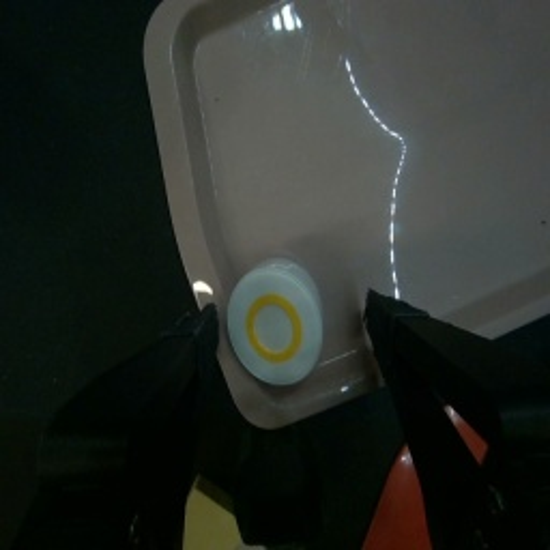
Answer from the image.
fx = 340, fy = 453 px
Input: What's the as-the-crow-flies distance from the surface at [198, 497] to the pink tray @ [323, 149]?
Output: Around 15.0 cm
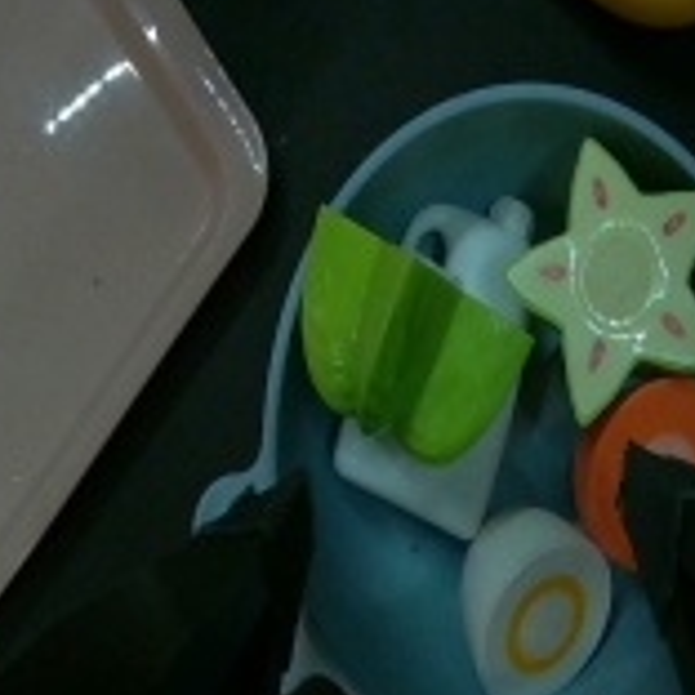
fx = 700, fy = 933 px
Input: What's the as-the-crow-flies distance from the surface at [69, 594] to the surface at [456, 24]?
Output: Around 18.2 cm
